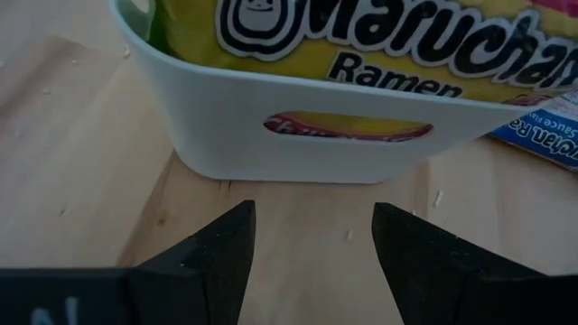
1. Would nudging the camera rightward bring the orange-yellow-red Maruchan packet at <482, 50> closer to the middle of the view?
yes
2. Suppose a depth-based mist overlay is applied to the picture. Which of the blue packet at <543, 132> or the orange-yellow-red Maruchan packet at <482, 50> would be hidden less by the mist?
the orange-yellow-red Maruchan packet
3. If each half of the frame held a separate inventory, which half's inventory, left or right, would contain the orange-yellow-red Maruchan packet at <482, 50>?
right
